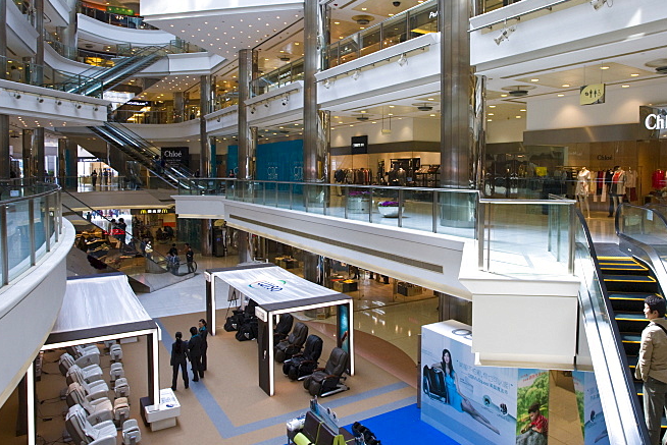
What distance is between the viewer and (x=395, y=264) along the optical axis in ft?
35.7

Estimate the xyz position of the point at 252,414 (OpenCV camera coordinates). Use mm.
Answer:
(-1559, 3787, 11138)

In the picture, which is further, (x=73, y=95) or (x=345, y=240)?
(x=73, y=95)

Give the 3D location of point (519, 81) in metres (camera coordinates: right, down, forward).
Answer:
(4.58, -3.46, 12.60)

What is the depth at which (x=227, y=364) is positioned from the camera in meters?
14.1

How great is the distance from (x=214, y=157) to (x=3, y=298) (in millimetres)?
29162

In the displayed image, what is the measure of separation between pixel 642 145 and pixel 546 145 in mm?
2822

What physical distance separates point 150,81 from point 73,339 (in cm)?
2868

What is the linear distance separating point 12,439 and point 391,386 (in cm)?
718

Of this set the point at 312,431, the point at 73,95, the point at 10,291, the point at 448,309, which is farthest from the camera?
the point at 73,95

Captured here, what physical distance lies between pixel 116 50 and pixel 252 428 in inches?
1138

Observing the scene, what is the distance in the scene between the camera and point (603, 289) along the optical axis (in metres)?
5.31

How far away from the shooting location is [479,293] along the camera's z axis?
20.8ft

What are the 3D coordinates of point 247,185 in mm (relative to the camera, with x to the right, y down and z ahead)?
(-3197, -1428, 20636)

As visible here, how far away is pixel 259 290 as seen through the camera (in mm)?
13587

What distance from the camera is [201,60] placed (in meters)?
30.7

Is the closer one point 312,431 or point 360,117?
point 312,431

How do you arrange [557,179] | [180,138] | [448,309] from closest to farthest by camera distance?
[448,309] → [557,179] → [180,138]

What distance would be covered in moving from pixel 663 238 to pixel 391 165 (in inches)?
654

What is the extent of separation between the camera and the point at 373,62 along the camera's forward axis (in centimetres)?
1448

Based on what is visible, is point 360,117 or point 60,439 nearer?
point 60,439

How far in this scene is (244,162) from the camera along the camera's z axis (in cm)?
2518

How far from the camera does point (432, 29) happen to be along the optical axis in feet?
40.7
